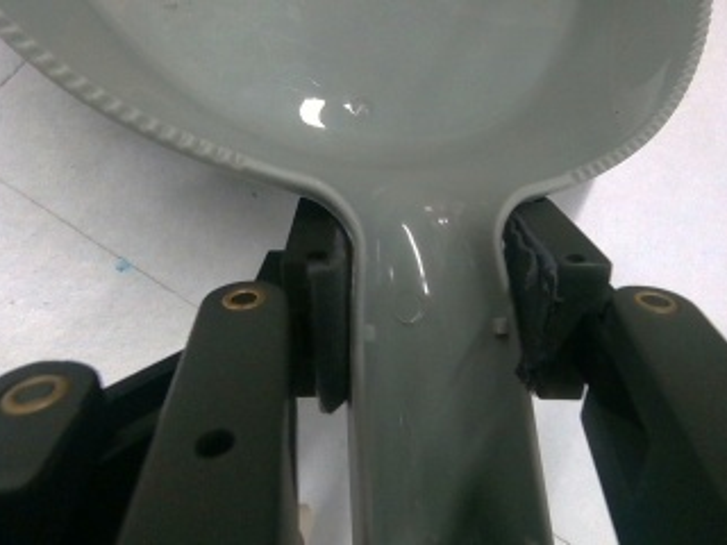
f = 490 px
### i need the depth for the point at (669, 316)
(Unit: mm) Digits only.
72

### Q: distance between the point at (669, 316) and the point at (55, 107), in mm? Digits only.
128

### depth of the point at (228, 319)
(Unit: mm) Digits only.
75

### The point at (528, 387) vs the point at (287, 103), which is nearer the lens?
point at (528, 387)

